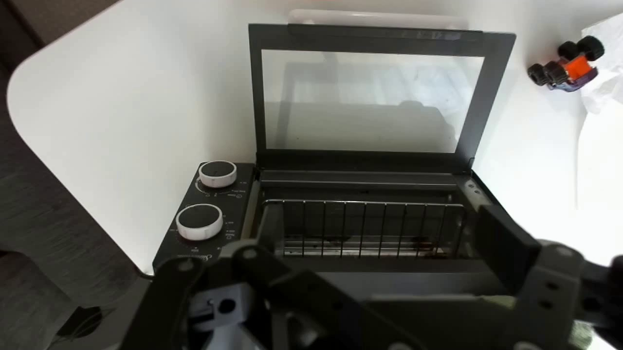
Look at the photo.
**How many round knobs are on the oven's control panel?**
two

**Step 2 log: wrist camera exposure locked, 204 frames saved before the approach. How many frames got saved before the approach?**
204 frames

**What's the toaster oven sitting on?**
a white tabletop

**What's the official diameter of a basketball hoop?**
18 inches (about 46 cm)

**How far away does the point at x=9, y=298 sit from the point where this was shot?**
I'd say 86.5 cm.

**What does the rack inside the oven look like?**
It's a wire grille with evenly spaced thin metal bars.

